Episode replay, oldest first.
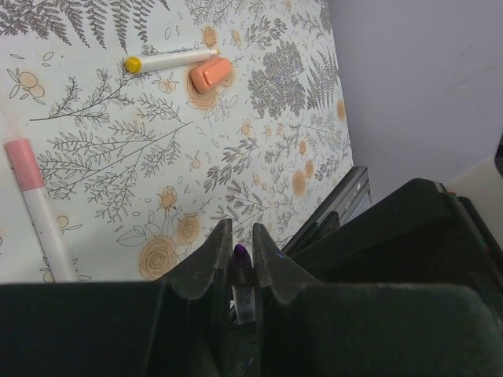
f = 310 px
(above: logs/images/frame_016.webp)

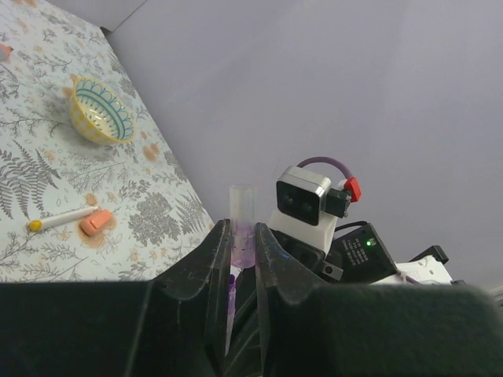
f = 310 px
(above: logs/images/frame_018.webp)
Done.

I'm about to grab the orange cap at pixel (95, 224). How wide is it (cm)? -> 2.6cm or so.
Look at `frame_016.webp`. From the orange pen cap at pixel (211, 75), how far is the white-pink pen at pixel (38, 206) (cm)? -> ~18.7cm
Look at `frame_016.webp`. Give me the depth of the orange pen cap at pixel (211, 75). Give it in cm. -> About 29.5cm.
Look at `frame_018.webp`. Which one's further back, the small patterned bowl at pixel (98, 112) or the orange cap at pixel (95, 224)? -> The small patterned bowl is more distant.
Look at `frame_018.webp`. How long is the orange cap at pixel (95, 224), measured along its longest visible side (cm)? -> Maybe 4.7cm.
